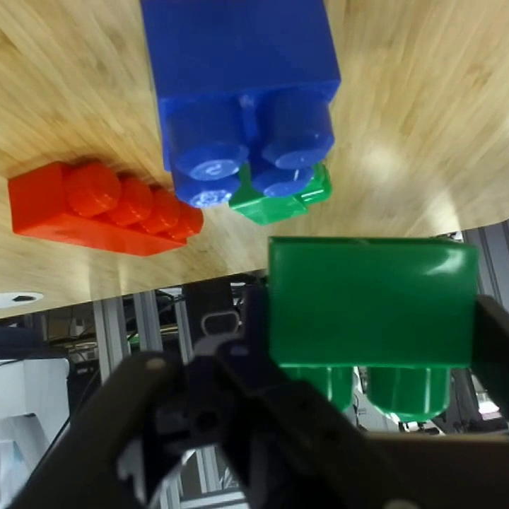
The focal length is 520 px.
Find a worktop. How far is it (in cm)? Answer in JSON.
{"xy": [429, 141], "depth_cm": 35.7}
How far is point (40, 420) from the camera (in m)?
1.14
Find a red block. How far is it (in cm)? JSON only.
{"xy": [100, 216], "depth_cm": 30.1}
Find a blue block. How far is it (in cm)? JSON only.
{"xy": [247, 54], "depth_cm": 17.5}
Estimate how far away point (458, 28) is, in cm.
22.4
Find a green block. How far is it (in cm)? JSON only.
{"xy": [370, 300], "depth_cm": 15.0}
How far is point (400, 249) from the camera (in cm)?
15.1
